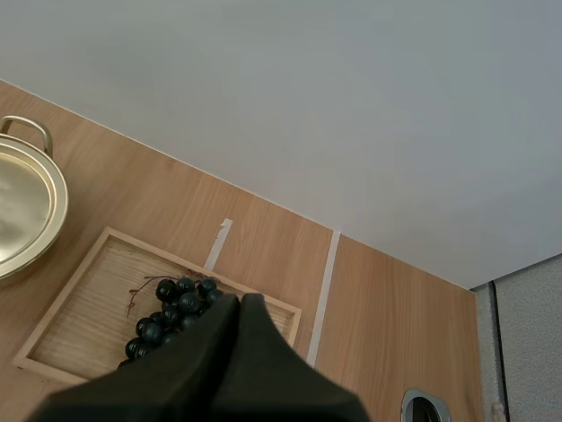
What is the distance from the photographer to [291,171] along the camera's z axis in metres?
0.471

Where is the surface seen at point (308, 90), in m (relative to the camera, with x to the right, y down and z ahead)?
(0.029, -0.126, 0.364)

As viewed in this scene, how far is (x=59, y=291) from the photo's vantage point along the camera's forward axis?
1.250 feet

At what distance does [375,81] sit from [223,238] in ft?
0.907

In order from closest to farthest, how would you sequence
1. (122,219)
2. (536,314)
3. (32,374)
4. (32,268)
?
(32,374)
(32,268)
(122,219)
(536,314)

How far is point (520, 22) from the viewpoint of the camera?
0.874 feet

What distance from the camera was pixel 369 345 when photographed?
476 mm

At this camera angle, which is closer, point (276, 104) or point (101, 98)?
point (276, 104)

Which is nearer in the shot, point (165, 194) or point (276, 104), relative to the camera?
point (276, 104)

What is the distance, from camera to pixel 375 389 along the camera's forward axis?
0.448 m

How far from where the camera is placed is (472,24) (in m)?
0.275

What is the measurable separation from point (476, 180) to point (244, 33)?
0.302 m

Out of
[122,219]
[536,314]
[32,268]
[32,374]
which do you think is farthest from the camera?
[536,314]

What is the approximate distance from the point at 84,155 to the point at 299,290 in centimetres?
34.6

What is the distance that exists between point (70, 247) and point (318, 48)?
1.161 ft

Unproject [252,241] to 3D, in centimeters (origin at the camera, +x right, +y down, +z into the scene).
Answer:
(-4.0, 4.3, 49.3)

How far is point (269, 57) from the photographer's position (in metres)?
0.346

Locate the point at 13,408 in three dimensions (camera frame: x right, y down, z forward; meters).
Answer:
(-0.249, 0.184, 0.321)

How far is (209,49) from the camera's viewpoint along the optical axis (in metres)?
0.357

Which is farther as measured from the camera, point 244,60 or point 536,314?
point 536,314

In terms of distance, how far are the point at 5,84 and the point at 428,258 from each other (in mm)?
667

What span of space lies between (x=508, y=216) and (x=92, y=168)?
0.544 m

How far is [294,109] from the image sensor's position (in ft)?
1.273
